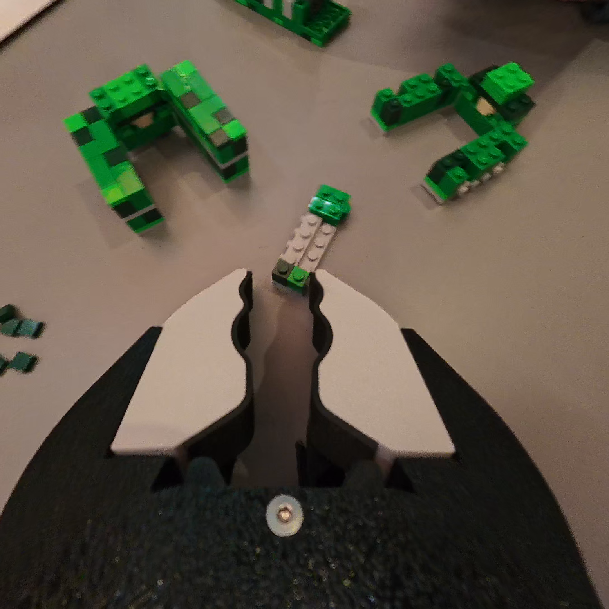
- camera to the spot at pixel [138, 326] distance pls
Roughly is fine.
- 14 cm
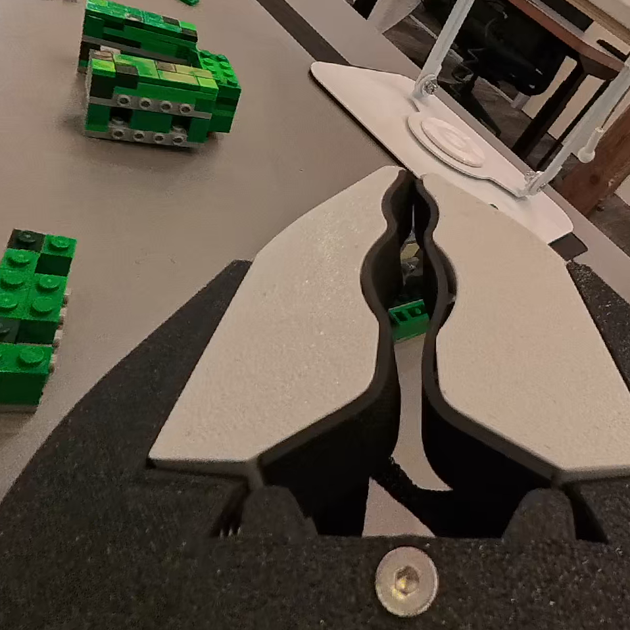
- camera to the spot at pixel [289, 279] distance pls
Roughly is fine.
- 9 cm
